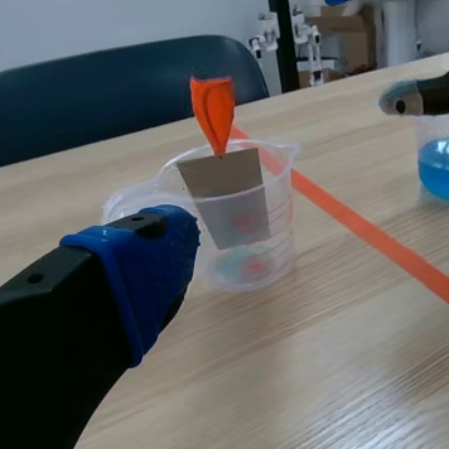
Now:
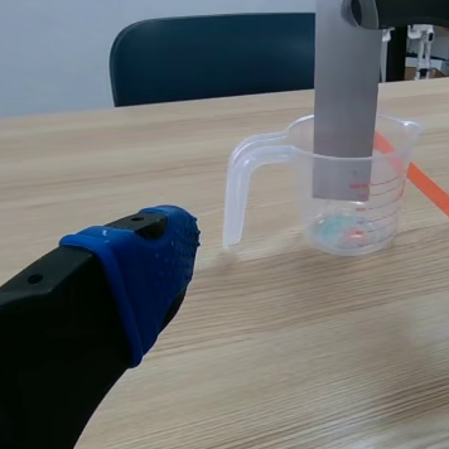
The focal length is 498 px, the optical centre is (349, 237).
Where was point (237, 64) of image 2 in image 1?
[114, 103]
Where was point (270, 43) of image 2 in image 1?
[145, 75]
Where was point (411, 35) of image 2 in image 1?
[298, 40]
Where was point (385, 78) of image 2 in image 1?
[277, 90]
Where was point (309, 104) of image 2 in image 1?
[193, 133]
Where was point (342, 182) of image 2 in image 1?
[225, 220]
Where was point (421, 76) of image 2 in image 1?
[316, 78]
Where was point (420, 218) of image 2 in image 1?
[320, 235]
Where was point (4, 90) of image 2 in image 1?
out of view
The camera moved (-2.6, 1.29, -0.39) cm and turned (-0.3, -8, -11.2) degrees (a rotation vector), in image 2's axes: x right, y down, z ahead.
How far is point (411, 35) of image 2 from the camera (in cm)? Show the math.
Match in image 1: (298, 40)
Lens distortion: small
With the camera's turn undone = (298, 40) rotated by (0.3, 8, 11.2) degrees = (407, 37)
Disparity in x = 407 - 411 = -4 px, too small to triangulate
Depth: about 207.6 cm
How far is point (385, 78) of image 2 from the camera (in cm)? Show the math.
Match in image 1: (277, 90)
Lens distortion: small
With the camera's turn undone = (277, 90) rotated by (0.3, 8, 11.2) degrees = (376, 84)
Disparity in x = 376 - 385 = -9 px, too small to triangulate
Depth: about 215.2 cm
